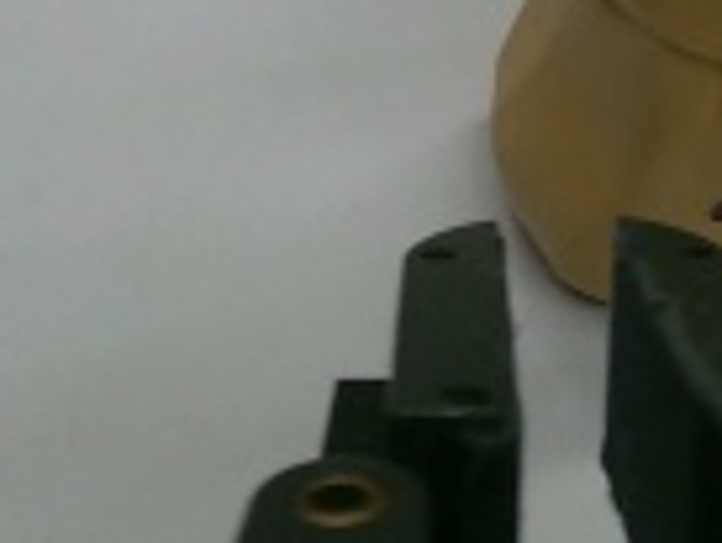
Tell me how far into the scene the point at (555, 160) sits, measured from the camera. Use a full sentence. The point at (555, 160) is at a depth of 19.0 cm.
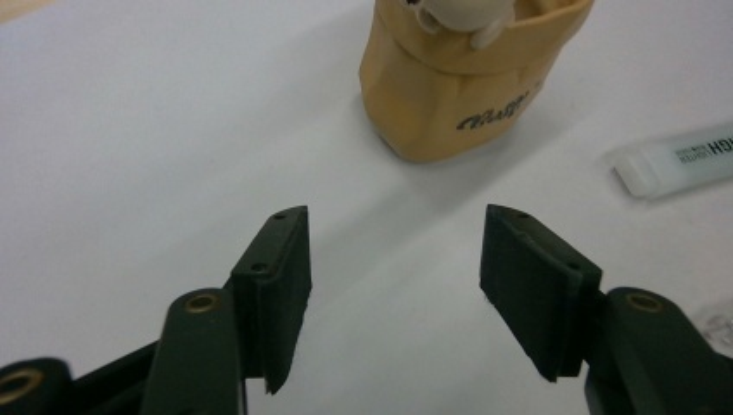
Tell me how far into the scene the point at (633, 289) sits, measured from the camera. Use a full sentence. The point at (633, 289) is at a depth of 6.8 cm.
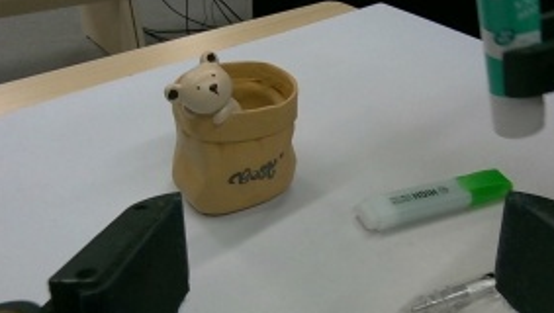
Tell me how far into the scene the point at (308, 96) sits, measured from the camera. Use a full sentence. The point at (308, 96) is at a depth of 41.8 cm.
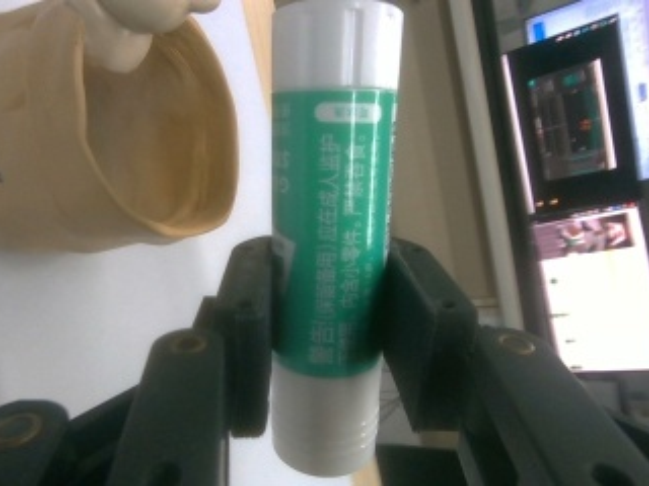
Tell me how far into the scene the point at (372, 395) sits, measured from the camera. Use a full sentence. The point at (372, 395) is at a depth of 8.4 cm.
